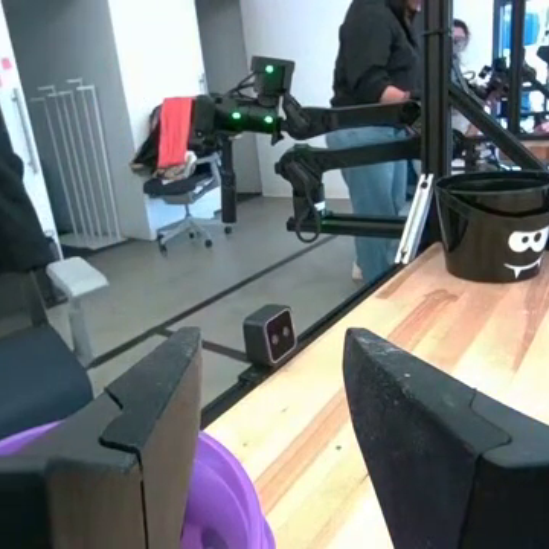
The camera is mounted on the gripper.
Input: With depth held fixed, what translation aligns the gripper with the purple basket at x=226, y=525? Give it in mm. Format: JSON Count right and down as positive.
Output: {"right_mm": -15, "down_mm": 113}
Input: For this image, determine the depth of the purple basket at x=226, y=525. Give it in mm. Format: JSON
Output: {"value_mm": 204}
